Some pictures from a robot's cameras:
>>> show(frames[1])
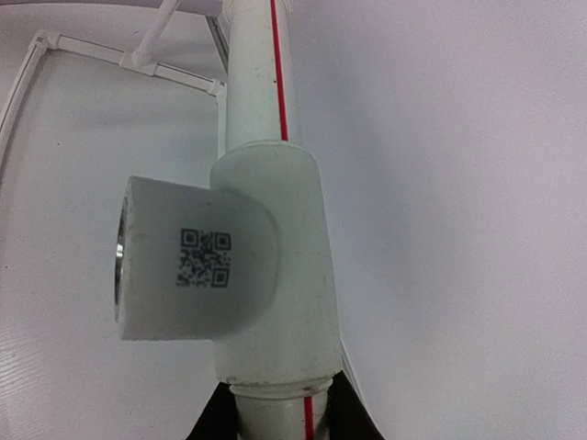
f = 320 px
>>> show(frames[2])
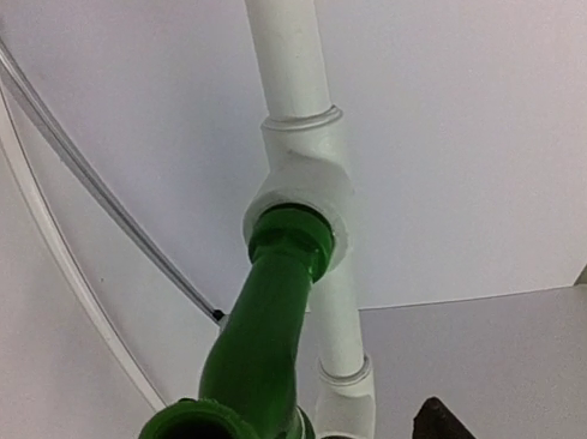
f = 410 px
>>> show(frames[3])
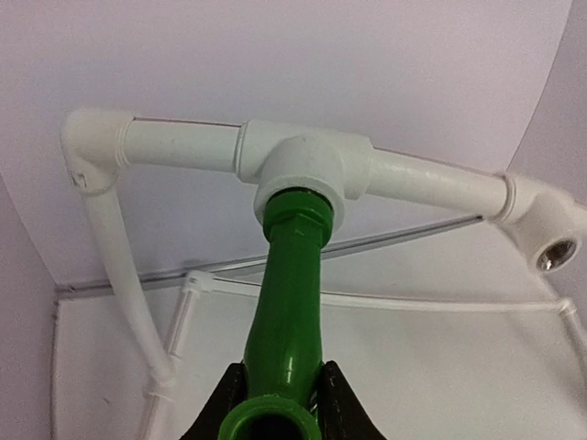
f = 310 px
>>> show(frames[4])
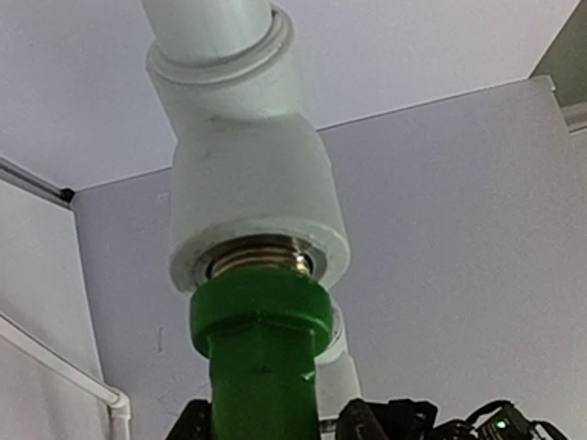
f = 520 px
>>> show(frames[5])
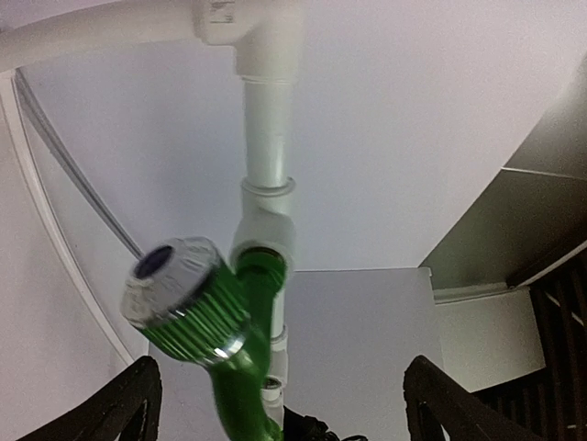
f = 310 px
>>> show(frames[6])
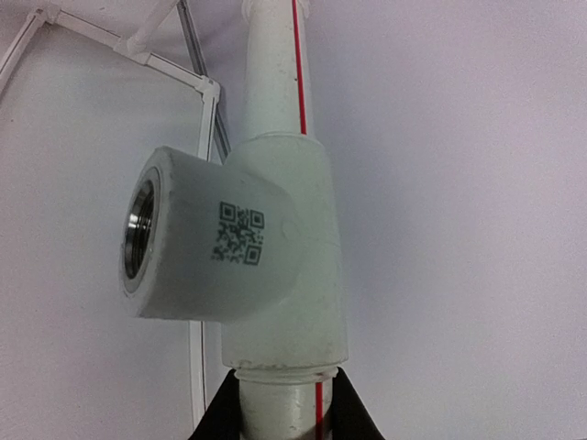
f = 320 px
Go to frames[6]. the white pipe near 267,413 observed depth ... 6.6 cm
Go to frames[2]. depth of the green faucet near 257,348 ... 9.3 cm
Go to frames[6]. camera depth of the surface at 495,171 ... 36.8 cm
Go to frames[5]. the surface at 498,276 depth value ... 144.8 cm
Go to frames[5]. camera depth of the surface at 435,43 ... 35.9 cm
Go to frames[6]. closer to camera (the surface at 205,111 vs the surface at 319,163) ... the surface at 319,163
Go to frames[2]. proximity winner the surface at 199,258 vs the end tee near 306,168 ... the end tee near 306,168
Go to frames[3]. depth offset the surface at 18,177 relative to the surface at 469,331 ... -17.3 cm
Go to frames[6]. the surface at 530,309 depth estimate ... 35.3 cm
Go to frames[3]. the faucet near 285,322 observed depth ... 8.6 cm
